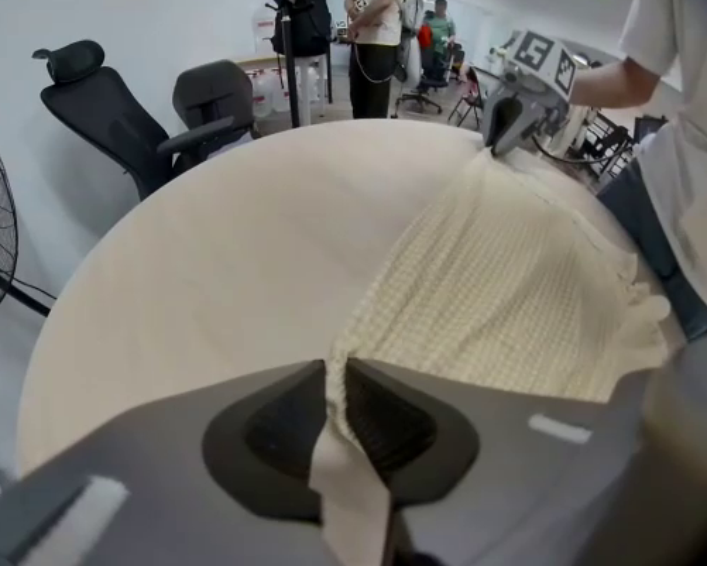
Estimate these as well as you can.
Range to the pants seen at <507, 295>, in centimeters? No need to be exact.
15 cm.
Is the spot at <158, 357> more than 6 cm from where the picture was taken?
Yes.
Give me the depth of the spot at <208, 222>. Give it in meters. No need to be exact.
0.16 m.
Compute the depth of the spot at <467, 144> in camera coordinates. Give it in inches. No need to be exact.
11 in.
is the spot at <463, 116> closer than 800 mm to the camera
No.
